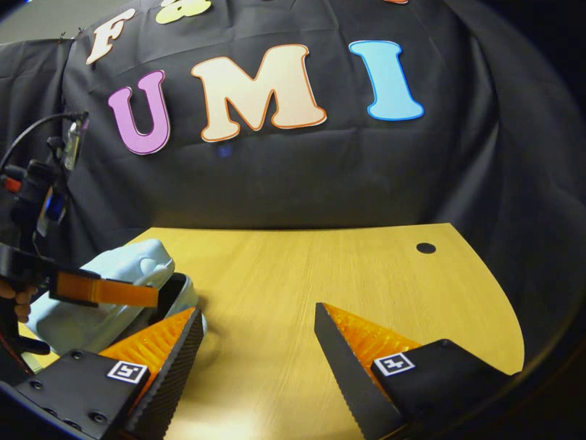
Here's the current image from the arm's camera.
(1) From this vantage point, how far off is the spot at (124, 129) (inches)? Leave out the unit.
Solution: 24.2
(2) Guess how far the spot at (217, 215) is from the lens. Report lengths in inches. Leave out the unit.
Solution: 29.8
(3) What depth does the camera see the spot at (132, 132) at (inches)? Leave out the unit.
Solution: 24.5
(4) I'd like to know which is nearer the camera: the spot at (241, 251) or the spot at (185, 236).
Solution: spot at (241, 251)
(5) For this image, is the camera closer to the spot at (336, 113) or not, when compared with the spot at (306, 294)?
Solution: No
